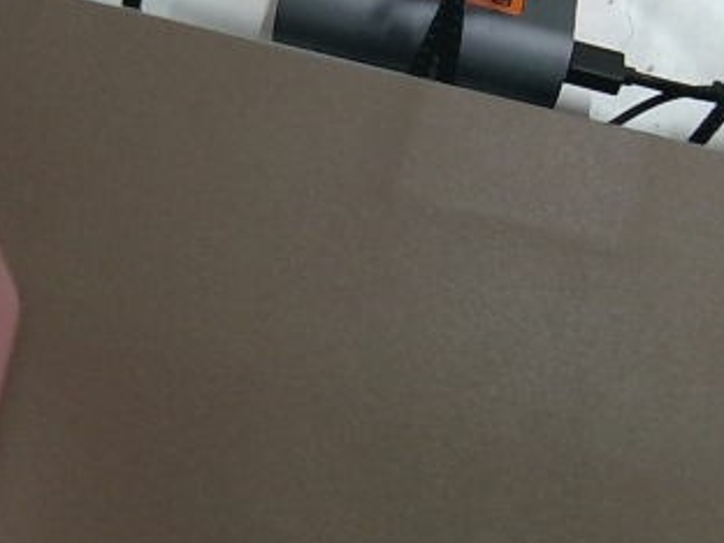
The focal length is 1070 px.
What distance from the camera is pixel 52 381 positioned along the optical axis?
22.2 cm

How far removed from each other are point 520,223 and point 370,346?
0.045 m

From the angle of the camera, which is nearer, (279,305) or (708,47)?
(279,305)

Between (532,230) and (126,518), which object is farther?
(532,230)

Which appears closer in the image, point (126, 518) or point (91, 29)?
point (126, 518)

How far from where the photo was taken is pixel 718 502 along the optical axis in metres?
0.227

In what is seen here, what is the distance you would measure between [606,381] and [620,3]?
0.646 ft

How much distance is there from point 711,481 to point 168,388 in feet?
0.380

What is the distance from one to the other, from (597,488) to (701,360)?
37mm

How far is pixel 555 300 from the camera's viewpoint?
0.776 ft

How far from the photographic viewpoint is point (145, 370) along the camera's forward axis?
0.736 ft

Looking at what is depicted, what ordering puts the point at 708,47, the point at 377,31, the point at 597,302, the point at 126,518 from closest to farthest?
the point at 126,518 < the point at 597,302 < the point at 377,31 < the point at 708,47

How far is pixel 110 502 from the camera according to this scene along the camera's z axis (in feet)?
0.709

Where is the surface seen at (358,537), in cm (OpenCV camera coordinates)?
(-0.1, 5.4, 21.9)

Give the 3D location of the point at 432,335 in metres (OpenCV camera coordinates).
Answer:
(0.015, 0.014, 0.232)

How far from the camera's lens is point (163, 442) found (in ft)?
0.724

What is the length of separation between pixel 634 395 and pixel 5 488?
0.432 ft

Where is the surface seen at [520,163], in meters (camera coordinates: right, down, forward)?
(0.036, -0.025, 0.245)

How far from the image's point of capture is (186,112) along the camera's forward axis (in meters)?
0.242

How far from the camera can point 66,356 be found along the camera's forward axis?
0.734 feet

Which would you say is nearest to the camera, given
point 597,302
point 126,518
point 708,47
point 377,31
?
point 126,518

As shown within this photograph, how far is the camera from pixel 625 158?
248 mm

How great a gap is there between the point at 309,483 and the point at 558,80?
171mm
